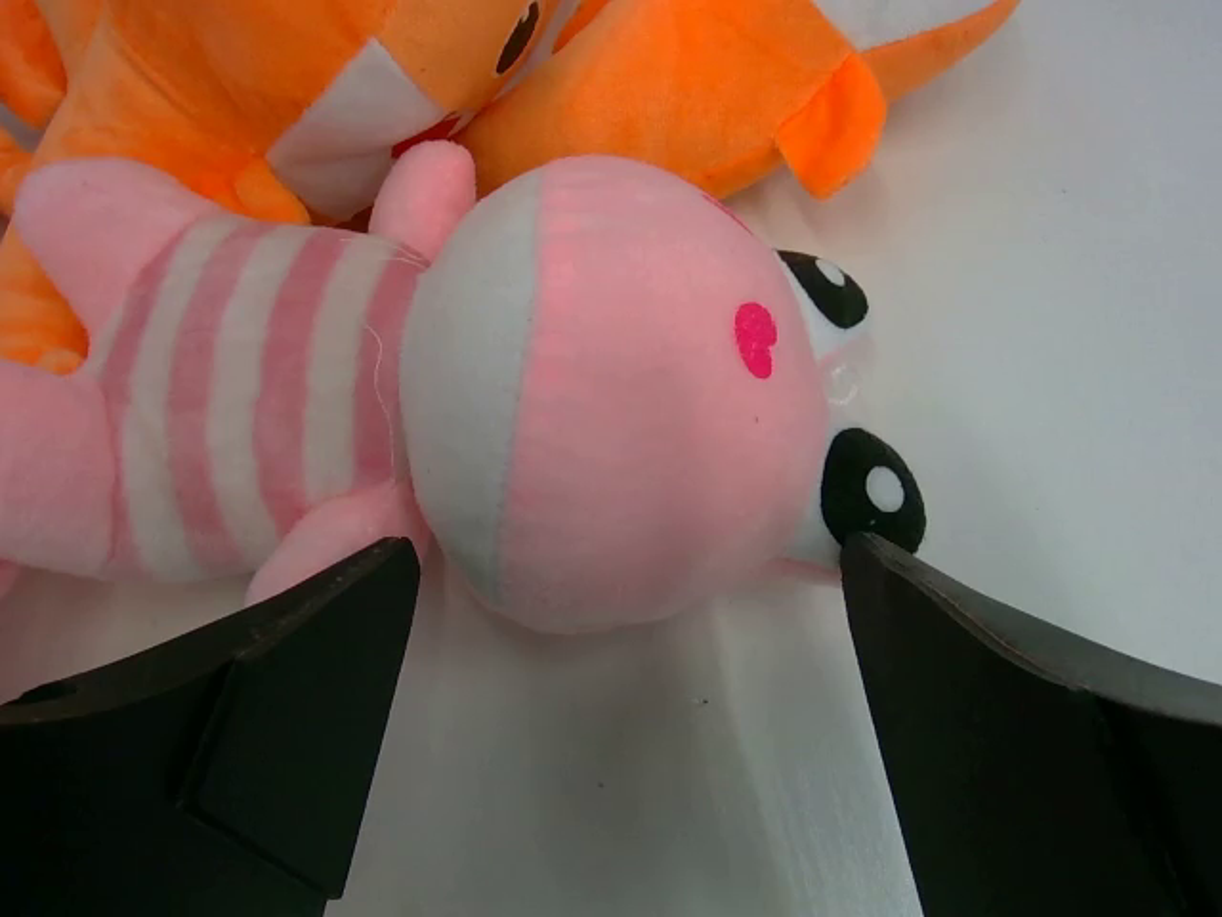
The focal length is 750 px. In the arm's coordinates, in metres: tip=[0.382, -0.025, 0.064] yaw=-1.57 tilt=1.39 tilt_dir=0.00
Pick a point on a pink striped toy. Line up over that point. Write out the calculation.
Pink striped toy: pixel (558, 377)
Going straight down, the gripper lands at: (625, 555)
Gap right in the image ~ -0.012 m
Gap up in the image ~ 0.018 m
Image right, in the arm's axes = (cos(yaw), sin(yaw)) = (cos(-1.57), sin(-1.57)) = (0.001, -1.000)
Image up, in the arm's axes = (-sin(yaw), cos(yaw)) = (1.000, 0.001)
Move = gap right * image right + gap up * image up = -0.012 * (0.001, -1.000) + 0.018 * (1.000, 0.001) = (0.018, 0.012) m
Goal = tip + move = (0.382, -0.025) + (0.018, 0.012) = (0.400, -0.013) m
Distance to move = sqrt(0.018**2 + 0.012**2) = 0.022 m
Already lined up (within 0.02 m)? 0.022 >= 0.02, so no
